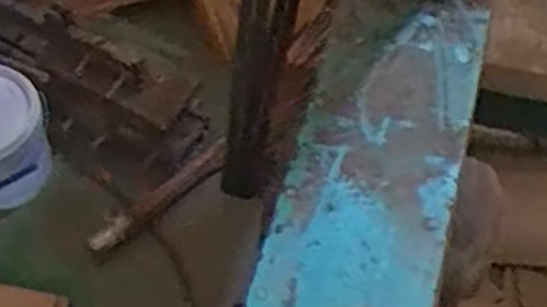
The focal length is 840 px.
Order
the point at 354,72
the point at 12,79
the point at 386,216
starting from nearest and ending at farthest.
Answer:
the point at 386,216 < the point at 354,72 < the point at 12,79

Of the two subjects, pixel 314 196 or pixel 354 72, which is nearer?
pixel 314 196

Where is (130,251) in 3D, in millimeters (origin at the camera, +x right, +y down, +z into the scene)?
(-265, 182, 1533)

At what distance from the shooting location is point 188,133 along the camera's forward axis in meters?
1.513

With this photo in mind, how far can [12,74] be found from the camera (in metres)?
1.408

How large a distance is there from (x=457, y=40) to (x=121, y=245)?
850mm

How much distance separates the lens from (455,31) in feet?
2.888

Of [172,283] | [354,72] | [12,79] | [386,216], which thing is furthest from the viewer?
[172,283]

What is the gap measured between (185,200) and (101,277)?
21.4 centimetres

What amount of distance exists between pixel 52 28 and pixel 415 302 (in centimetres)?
88.6

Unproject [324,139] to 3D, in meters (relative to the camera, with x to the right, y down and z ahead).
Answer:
(0.049, -0.014, 0.814)

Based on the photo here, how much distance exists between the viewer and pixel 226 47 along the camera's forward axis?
4.965ft

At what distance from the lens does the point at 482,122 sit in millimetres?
1479

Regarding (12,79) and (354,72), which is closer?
(354,72)

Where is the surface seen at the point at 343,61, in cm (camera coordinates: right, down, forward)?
(7.1, -9.3, 86.0)

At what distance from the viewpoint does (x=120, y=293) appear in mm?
1550

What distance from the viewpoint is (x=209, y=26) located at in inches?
59.31

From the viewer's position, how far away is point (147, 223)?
1.524 meters

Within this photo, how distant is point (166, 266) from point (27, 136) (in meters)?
0.366

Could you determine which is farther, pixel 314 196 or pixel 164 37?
pixel 164 37

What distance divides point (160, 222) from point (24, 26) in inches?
16.63

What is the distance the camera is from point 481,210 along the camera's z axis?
1030 mm

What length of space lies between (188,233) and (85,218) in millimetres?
193
